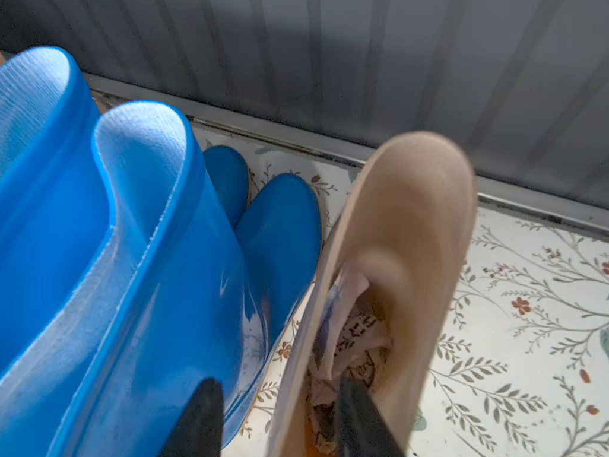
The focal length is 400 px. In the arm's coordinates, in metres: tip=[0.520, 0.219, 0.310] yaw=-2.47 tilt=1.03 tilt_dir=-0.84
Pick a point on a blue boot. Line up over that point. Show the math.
Blue boot: pixel (28, 257)
Going straight down, the gripper lands at: (294, 410)
Offset right in the image ~ -0.119 m
Offset up in the image ~ 0.055 m
Image right, in the arm's axes = (cos(yaw), sin(yaw)) = (cos(-2.47), sin(-2.47)) = (-0.783, -0.622)
Image up, in the arm's axes = (-sin(yaw), cos(yaw)) = (0.622, -0.783)
Move = offset right * image right + offset up * image up = -0.119 * (-0.783, -0.622) + 0.055 * (0.622, -0.783) = (0.127, 0.031) m
New position = tip + move = (0.520, 0.219) + (0.127, 0.031) = (0.647, 0.250) m
Distance to move = sqrt(0.127**2 + 0.031**2) = 0.131 m
Lined up before the move (within 0.02 m)? 0.131 >= 0.02, so no
